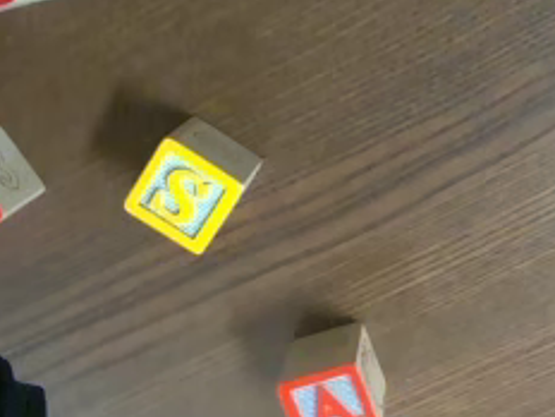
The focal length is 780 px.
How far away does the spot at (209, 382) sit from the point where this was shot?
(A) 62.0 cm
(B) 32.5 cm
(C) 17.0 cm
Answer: B
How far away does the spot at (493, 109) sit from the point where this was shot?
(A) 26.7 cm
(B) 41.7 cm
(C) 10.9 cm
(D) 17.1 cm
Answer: A
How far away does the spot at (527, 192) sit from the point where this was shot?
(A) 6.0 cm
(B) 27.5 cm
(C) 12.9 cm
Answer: B
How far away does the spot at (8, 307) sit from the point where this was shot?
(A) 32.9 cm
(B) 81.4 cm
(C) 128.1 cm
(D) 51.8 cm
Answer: A
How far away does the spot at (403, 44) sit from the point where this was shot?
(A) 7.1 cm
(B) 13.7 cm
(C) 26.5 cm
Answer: C
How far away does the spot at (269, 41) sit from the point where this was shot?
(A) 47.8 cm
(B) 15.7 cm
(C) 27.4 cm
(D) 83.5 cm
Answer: C
